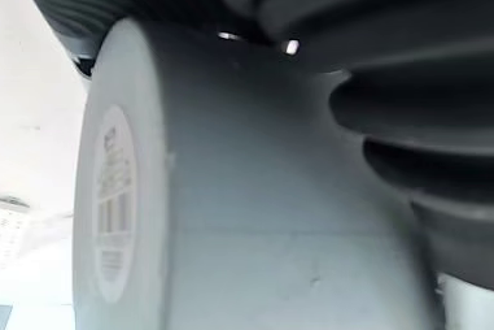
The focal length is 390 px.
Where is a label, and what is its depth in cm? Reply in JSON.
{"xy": [116, 199], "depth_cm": 8.0}
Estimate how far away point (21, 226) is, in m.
0.663
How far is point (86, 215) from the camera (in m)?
0.099
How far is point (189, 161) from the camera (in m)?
0.065
